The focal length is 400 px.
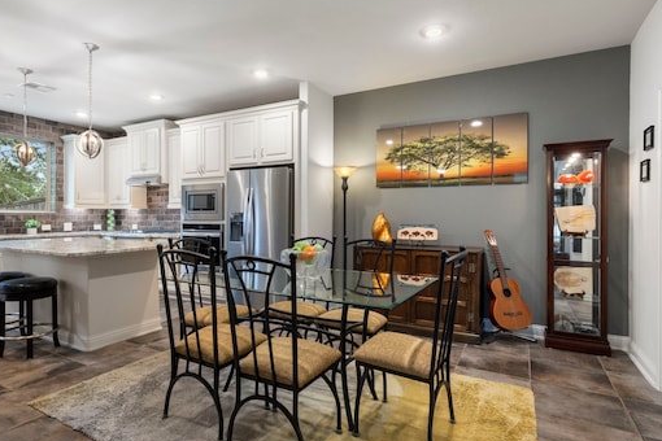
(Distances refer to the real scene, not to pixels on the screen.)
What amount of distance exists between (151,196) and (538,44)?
5.63 meters

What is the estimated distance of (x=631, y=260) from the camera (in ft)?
12.0

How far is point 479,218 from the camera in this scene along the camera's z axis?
422 centimetres

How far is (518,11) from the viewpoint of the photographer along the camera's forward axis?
9.87 ft

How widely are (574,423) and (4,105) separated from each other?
6915 mm

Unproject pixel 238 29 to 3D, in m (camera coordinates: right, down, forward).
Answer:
(-0.75, -1.54, 3.15)

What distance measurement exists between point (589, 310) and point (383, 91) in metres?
2.98

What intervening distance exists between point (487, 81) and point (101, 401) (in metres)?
4.32

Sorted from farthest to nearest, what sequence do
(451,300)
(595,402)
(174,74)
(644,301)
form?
(174,74), (644,301), (595,402), (451,300)

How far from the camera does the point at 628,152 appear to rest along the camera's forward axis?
12.2 ft

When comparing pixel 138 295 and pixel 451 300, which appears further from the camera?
pixel 138 295

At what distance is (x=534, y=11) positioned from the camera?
3.02m

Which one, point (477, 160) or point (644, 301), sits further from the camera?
point (477, 160)

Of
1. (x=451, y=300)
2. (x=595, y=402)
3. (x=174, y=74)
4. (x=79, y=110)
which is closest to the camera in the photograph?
(x=451, y=300)

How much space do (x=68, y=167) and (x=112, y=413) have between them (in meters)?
5.11

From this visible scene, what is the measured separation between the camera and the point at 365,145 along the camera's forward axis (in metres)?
4.79

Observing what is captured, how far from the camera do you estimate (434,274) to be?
394 cm

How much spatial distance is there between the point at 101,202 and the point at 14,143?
1.44 meters

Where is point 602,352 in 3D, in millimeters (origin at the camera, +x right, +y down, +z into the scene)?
(2258, 1100, 3558)

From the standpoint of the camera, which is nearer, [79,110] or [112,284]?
[112,284]

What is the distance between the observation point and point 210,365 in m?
2.06

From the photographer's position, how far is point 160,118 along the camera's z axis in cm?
596

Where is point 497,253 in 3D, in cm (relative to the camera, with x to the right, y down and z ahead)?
(155, 31, 389)
